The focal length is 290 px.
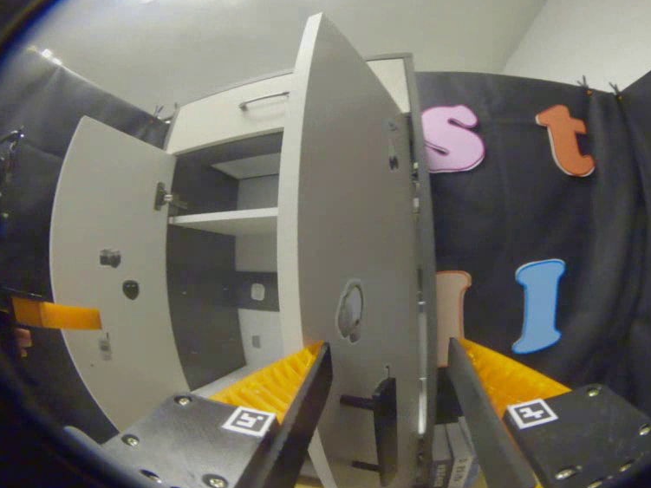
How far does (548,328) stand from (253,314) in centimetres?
78.4

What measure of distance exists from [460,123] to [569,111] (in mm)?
386

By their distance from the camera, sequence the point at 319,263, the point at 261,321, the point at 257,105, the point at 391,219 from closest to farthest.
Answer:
the point at 319,263 → the point at 391,219 → the point at 257,105 → the point at 261,321

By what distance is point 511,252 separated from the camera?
53.0 centimetres

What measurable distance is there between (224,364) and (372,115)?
0.740m

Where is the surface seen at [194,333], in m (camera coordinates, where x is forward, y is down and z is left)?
(0.567, 0.232, 0.311)

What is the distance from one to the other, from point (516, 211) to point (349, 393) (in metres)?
0.592

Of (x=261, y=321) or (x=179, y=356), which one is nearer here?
(x=179, y=356)

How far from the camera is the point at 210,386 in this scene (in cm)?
57.6

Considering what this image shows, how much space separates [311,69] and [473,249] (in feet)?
1.810

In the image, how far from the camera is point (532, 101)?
20.90 inches

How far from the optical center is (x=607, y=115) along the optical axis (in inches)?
16.77

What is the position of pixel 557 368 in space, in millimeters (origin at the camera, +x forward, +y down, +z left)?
(469, 396, -576)

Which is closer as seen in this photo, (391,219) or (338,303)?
(338,303)

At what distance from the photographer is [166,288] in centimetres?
48.5

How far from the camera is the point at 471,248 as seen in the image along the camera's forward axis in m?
0.562

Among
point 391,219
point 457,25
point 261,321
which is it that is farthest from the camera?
point 457,25

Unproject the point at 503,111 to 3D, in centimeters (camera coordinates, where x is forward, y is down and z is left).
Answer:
(55.3, -40.7, -45.9)

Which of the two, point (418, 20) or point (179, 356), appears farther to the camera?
point (418, 20)

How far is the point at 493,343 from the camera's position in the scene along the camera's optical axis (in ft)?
1.750

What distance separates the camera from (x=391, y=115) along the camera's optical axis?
30.5 centimetres

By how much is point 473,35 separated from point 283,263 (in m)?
2.285

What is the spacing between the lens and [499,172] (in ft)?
1.786
